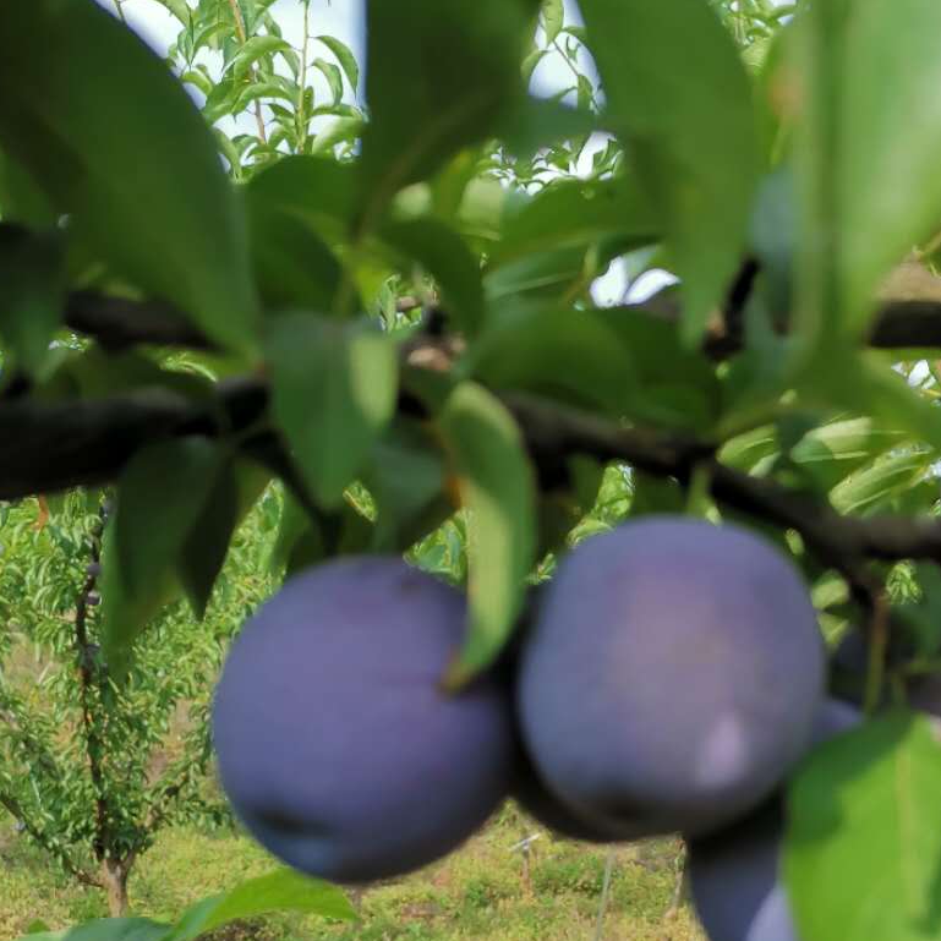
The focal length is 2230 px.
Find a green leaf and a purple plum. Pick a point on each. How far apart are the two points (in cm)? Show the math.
Green leaf: pixel (911, 924), depth: about 35.1 cm
Purple plum: pixel (360, 722), depth: about 36.5 cm
Difference in the image plane: about 9.4 cm
Depth difference = 36.5 - 35.1 = 1.4 cm
Straight-line distance = sqrt(difference in the image plane^2 + depth difference^2) = sqrt(9.4^2 + 1.4^2) = 9.5 cm
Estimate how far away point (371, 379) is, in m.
0.35
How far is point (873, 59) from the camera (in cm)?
30.9
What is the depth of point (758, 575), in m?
0.36
